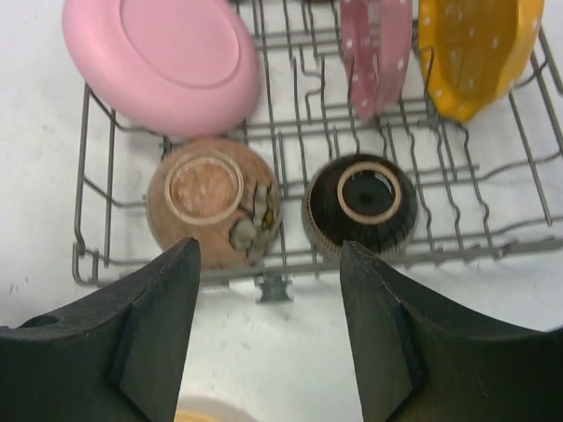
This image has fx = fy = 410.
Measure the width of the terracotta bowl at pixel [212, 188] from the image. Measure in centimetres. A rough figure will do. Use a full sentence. The span of the terracotta bowl at pixel [212, 188] from edge to edge is 12 centimetres.
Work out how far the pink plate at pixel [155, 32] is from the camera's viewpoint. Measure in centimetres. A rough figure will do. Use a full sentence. Looking through the camera, the pink plate at pixel [155, 32] is about 37 centimetres away.
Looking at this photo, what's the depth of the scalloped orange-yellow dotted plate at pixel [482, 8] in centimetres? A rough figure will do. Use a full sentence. The photo places the scalloped orange-yellow dotted plate at pixel [482, 8] at a depth of 35 centimetres.
